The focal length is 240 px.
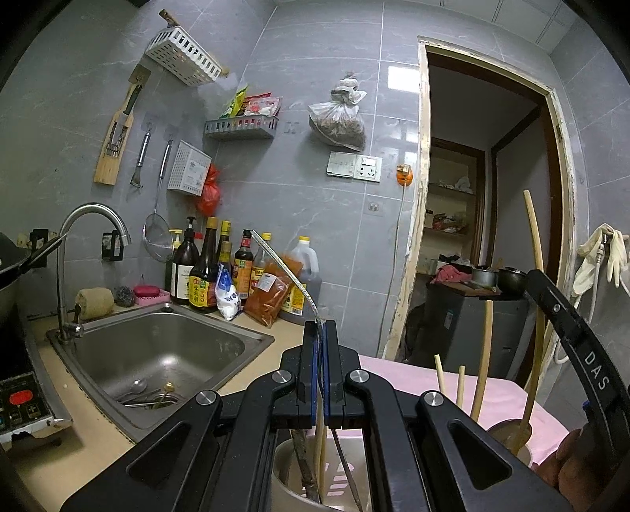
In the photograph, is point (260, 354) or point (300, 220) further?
point (300, 220)

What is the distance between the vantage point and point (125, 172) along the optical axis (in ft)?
1.558

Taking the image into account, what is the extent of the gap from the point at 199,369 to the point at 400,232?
708 millimetres

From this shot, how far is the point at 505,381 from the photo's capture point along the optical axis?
1.303 ft

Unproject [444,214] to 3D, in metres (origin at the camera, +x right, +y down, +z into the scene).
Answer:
(1.138, -0.373, 1.903)

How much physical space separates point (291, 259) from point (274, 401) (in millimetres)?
642

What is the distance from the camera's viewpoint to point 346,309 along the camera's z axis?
75.4cm

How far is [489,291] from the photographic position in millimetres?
1020

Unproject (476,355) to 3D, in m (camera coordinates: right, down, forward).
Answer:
(0.840, 0.508, 0.976)

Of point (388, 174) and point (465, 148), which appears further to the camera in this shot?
point (465, 148)

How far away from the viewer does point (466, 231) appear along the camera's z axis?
5.985 feet

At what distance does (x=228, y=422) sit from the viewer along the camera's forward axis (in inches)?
2.36

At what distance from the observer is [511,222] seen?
1276 millimetres

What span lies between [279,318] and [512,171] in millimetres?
1842

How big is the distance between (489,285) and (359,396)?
148.9 centimetres

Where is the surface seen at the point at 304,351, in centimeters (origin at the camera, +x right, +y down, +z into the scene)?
(-0.4, 4.0, 9.7)

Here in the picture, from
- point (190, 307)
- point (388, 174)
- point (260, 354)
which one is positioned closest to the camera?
point (260, 354)

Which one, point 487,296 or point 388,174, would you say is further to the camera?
point 487,296

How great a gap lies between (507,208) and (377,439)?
6.404ft

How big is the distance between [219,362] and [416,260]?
2.135ft

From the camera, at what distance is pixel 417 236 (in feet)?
2.385

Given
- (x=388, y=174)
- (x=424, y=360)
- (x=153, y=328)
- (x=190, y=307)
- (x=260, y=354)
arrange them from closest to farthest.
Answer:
(x=260, y=354) → (x=153, y=328) → (x=190, y=307) → (x=388, y=174) → (x=424, y=360)

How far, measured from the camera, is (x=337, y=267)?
29.79 inches
